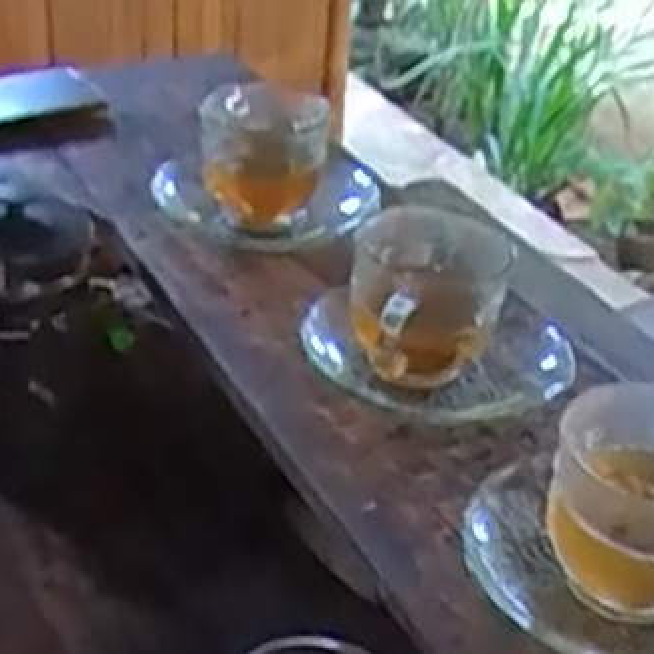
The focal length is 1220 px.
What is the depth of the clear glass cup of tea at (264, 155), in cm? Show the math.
Endpoints: (262, 82), (262, 227)
Actual size ≈ 9.2 cm
Apparent size = 227 − 82 = 145 px
Depth = focal length × actual size / apparent size = 1220 × 9.2 / 145 = 77.4 cm
